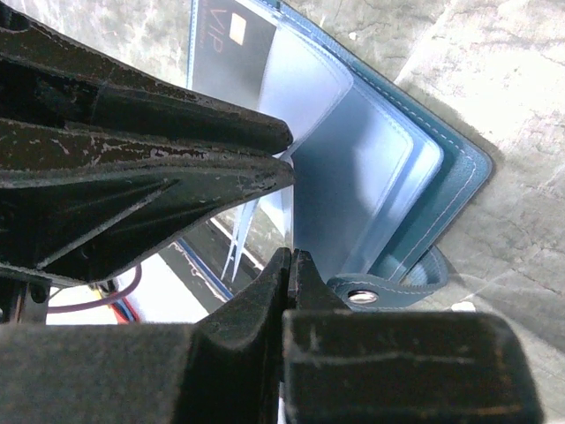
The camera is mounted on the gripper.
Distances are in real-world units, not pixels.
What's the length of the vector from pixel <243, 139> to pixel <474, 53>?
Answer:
0.072 metres
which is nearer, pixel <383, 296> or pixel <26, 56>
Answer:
Pixel <26, 56>
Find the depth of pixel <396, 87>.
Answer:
0.126 metres
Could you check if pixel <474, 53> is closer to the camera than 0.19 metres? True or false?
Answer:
True
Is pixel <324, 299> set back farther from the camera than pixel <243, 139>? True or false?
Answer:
False
